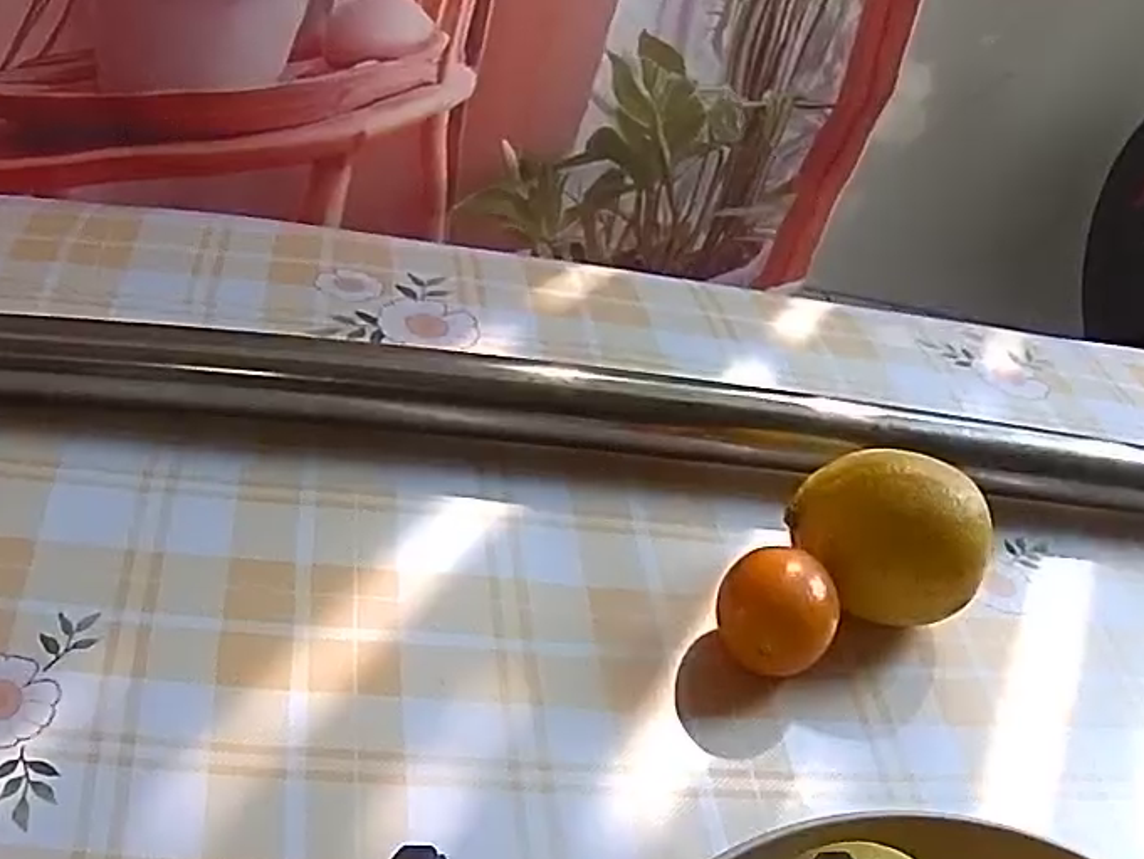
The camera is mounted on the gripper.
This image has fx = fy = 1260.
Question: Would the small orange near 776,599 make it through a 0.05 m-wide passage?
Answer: Yes.

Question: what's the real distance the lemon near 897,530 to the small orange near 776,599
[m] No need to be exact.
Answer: 0.05 m.

